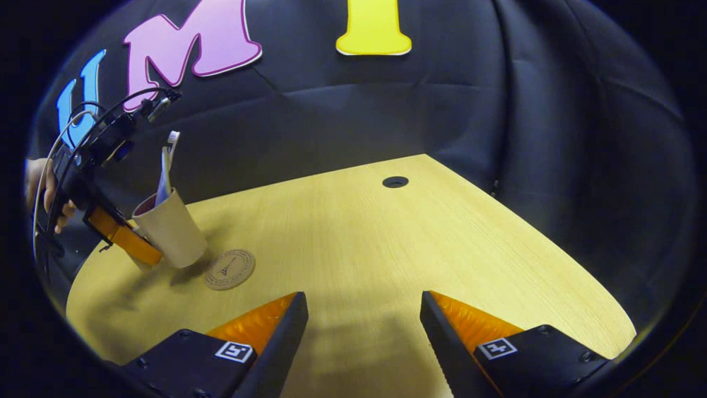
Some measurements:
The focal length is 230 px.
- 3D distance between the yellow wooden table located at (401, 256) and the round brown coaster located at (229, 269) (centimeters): 24.9
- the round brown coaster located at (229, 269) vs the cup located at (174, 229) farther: round brown coaster
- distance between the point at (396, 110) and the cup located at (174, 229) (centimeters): 50.6
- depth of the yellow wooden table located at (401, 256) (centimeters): 27.1
